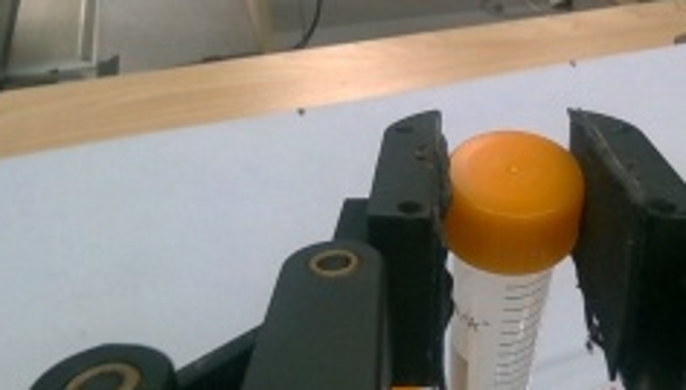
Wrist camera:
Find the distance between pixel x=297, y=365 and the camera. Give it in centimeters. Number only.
5.8
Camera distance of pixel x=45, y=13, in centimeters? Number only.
191.7
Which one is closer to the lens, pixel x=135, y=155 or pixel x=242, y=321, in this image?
pixel x=242, y=321
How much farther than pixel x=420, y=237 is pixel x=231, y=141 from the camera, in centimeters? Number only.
30.4
